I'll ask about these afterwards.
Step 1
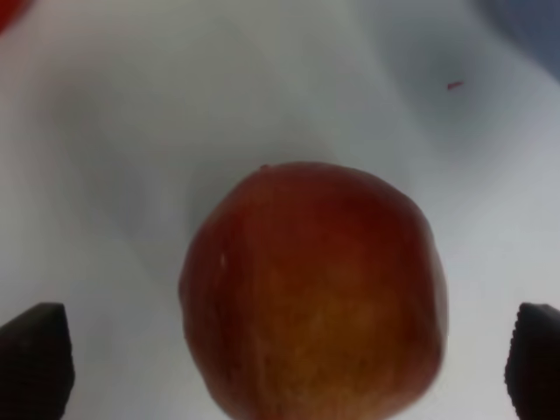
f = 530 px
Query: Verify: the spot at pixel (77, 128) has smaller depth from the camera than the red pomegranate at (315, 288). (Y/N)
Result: N
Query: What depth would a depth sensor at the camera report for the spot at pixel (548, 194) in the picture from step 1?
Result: 0.179 m
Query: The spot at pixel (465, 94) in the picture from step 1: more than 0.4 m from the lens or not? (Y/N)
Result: N
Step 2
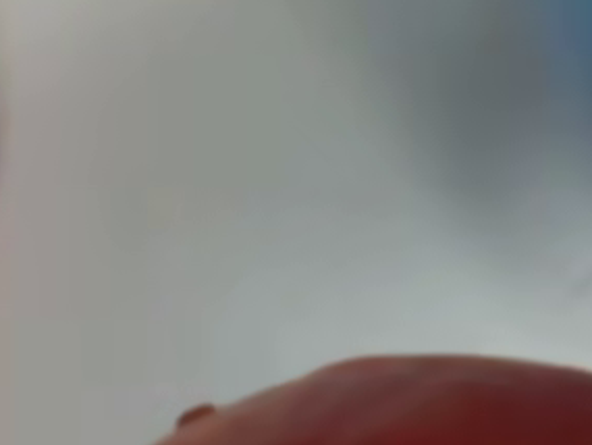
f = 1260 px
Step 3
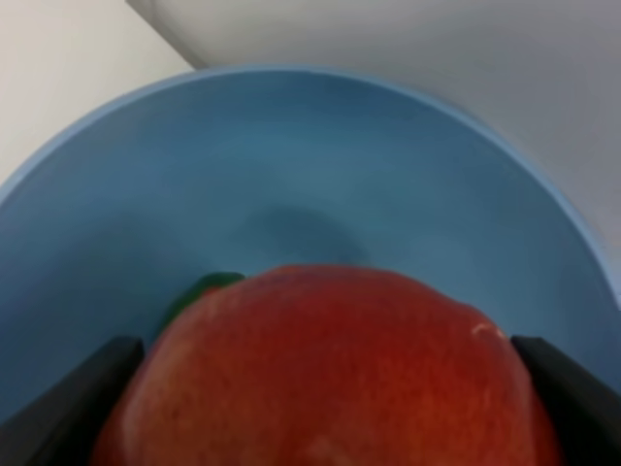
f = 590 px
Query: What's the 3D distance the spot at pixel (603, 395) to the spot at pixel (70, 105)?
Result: 0.253 m
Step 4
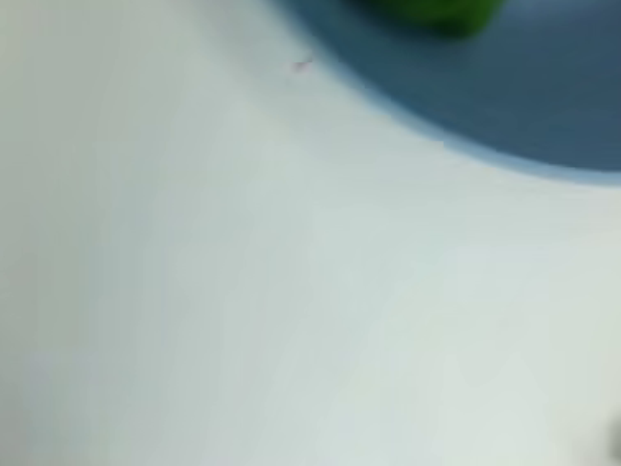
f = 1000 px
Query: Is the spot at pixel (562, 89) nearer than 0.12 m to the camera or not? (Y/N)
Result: N
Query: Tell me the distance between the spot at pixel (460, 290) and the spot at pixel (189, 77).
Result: 0.106 m
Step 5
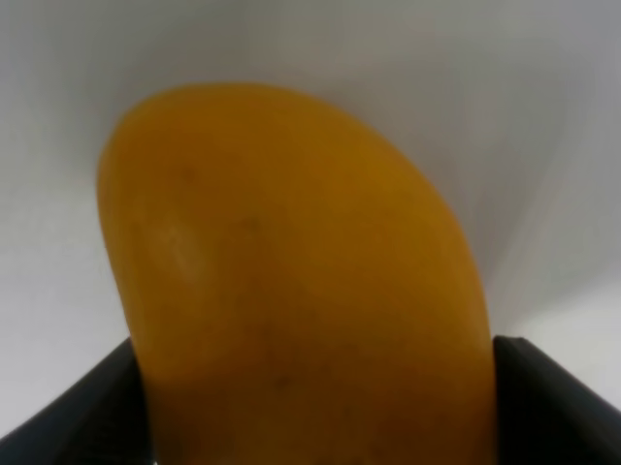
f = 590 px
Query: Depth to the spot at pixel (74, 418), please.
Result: 0.085 m
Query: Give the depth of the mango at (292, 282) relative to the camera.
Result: 0.088 m
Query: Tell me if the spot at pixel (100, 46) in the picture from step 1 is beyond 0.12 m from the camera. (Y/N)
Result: Y
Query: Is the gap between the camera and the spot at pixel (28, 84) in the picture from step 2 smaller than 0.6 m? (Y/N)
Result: Y
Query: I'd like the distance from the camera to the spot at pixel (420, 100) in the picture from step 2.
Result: 0.265 m
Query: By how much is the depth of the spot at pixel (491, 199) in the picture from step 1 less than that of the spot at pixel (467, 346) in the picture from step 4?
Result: 0.134 m
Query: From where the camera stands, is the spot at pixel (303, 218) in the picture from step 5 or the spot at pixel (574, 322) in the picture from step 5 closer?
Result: The spot at pixel (303, 218) in the picture from step 5
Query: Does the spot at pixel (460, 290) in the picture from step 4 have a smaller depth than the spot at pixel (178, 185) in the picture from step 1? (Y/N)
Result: N
